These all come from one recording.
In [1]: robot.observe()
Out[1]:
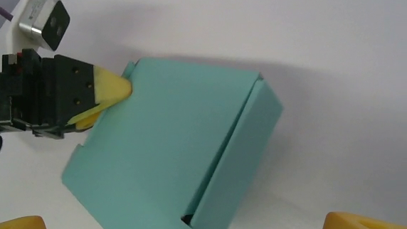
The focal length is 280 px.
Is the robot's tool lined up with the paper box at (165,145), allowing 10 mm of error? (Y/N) N
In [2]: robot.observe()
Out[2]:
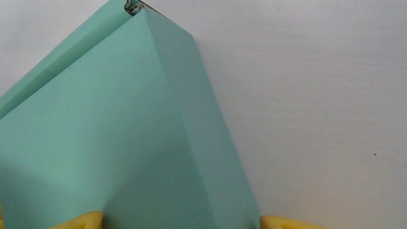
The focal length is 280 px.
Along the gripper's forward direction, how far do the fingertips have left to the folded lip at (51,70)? 32 mm
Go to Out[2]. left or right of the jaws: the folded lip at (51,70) left
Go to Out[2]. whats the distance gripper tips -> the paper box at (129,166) 29 mm
